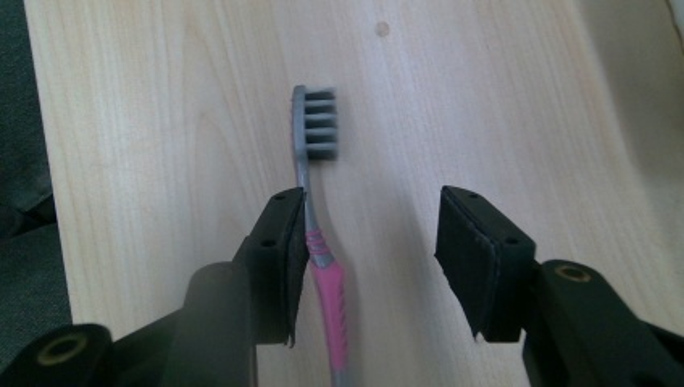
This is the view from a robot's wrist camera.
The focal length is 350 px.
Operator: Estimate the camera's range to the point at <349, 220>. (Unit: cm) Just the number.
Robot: 14.0
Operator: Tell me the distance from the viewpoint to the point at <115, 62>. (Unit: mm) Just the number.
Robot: 149
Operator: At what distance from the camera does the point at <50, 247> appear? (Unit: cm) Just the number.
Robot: 24.2
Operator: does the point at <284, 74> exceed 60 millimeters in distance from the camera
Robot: Yes
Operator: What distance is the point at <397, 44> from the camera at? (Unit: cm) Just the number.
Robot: 14.4
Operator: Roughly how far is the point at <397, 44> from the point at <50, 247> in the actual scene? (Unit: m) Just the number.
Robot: 0.265
